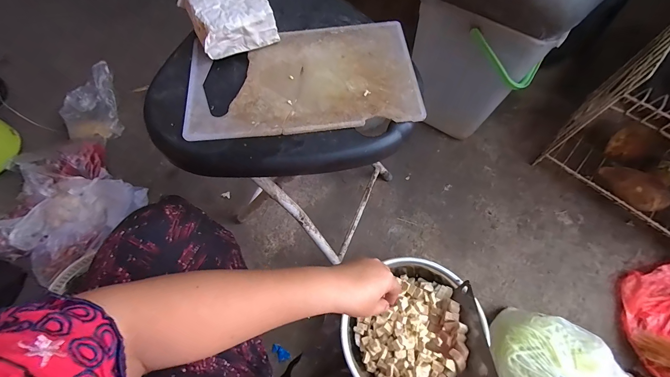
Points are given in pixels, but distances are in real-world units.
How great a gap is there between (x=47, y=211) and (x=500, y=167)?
3.549 ft

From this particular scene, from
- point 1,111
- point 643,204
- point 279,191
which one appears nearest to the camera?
point 279,191

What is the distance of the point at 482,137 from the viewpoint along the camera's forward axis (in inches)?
31.60

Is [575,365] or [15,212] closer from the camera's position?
[575,365]

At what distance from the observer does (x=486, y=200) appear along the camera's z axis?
2.410 ft

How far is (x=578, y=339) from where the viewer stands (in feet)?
1.681

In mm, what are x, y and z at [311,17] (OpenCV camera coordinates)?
(-29, -210, 364)

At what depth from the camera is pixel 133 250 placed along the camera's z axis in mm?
324

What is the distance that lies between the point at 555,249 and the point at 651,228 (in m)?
0.221

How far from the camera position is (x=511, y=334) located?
1.767 feet

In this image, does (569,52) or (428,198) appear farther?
(569,52)

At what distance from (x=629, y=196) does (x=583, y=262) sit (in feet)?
0.547

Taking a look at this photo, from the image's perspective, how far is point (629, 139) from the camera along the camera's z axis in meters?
0.667

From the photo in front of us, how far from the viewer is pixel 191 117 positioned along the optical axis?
29.3 centimetres

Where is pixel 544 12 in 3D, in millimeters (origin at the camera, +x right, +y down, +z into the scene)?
(293, -245, 414)

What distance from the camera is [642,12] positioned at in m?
0.740

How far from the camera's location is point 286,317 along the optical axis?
30.5 centimetres

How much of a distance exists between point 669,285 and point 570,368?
351mm

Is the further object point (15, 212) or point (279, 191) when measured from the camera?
point (15, 212)

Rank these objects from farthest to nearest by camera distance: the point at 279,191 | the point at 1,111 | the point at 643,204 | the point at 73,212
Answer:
the point at 1,111
the point at 73,212
the point at 643,204
the point at 279,191

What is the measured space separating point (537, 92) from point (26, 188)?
4.471 feet

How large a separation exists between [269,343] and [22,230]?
0.593 m

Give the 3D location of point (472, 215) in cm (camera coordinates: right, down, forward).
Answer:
(33.4, 6.5, 72.0)
